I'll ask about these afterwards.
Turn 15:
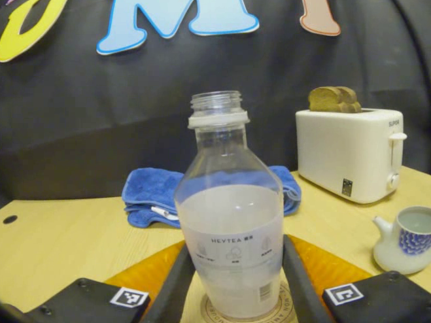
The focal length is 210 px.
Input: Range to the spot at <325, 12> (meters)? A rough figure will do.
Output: About 0.35 meters.
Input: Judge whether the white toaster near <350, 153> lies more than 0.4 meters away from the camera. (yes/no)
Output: No.
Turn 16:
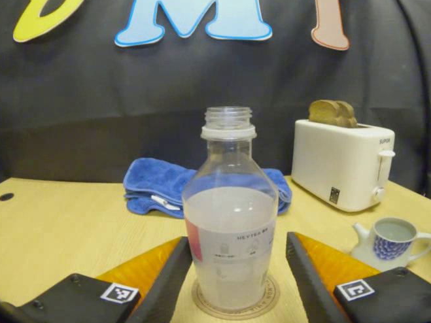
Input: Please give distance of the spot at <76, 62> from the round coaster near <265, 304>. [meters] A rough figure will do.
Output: About 0.68 meters.
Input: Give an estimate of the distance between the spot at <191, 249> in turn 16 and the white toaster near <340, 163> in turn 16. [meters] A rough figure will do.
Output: About 0.30 meters.
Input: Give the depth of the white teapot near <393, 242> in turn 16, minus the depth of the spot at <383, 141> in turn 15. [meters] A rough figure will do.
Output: -0.10 meters.
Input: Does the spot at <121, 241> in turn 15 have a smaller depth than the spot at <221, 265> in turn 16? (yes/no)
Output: No.
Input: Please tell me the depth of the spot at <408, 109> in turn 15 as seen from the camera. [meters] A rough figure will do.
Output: About 0.41 meters.
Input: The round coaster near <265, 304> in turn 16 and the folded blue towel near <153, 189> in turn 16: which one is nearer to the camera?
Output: The round coaster.
